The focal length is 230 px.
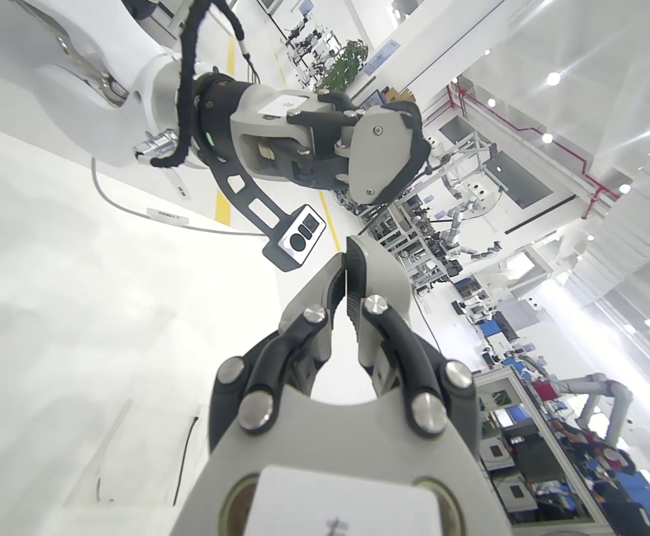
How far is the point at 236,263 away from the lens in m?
0.538

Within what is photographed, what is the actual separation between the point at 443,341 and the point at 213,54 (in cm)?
557.5

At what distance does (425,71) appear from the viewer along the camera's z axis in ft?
14.570

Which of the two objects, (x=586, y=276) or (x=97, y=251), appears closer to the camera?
(x=97, y=251)

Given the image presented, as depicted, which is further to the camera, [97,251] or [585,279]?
[585,279]

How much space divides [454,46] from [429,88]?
692 mm

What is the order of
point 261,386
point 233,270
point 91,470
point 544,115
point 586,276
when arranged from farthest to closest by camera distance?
point 586,276 → point 544,115 → point 233,270 → point 91,470 → point 261,386

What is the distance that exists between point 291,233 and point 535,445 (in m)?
3.400

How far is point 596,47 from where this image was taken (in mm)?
3496

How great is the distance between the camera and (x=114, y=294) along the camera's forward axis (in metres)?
0.325

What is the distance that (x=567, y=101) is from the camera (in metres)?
4.345

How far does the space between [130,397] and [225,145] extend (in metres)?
0.341

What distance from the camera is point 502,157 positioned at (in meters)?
6.187

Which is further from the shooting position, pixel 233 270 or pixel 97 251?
pixel 233 270

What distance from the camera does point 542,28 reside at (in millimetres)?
4013

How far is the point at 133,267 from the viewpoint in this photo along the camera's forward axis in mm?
361

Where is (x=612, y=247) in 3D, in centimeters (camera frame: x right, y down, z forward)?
(545.9, -5.4, 460.8)

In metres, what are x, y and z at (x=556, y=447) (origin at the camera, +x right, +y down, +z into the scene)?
(1.957, 1.816, 2.076)

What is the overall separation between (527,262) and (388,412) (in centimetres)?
798.5

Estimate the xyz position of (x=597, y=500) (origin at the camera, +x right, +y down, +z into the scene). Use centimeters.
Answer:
(215.4, 212.8, 186.8)

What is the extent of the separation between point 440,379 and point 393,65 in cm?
556.6

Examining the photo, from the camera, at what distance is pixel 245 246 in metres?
0.593

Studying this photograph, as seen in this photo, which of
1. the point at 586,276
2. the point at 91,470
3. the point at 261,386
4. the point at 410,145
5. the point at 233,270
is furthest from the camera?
the point at 586,276
